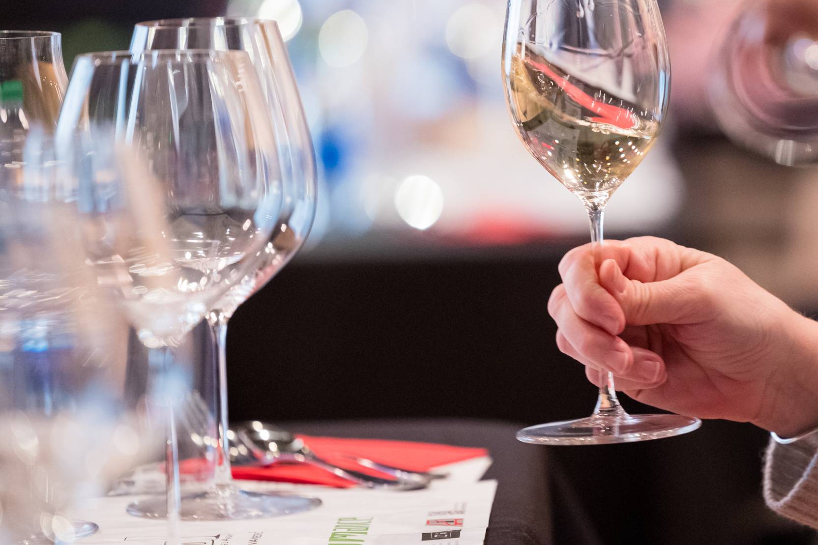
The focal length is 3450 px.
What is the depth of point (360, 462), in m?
1.527
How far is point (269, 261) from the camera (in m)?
1.443
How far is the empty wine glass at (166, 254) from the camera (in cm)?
135.4
